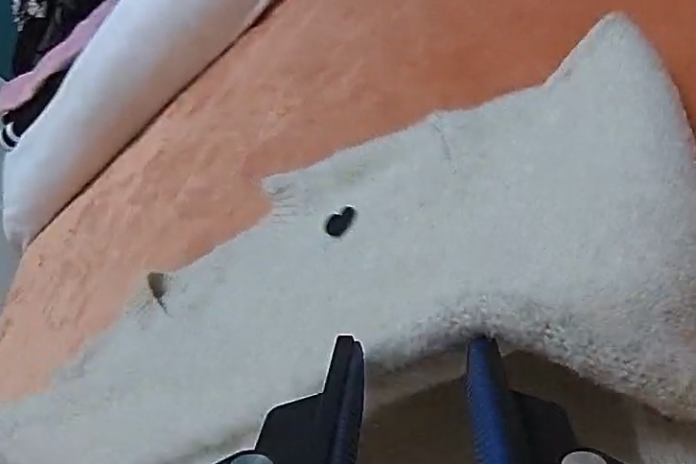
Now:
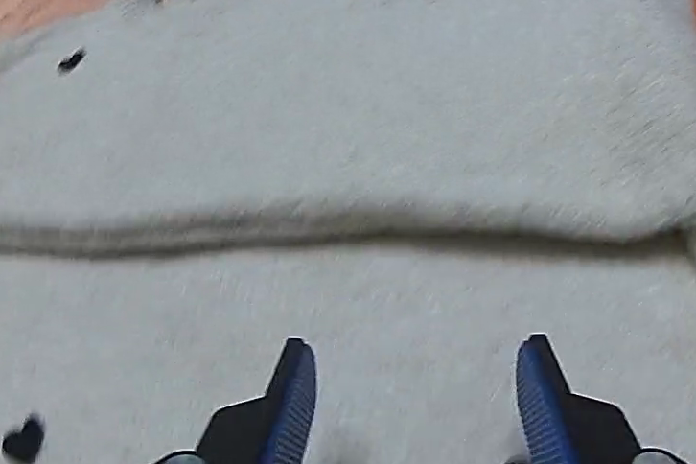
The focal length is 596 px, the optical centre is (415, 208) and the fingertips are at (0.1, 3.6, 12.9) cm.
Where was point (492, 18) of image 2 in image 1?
[413, 241]
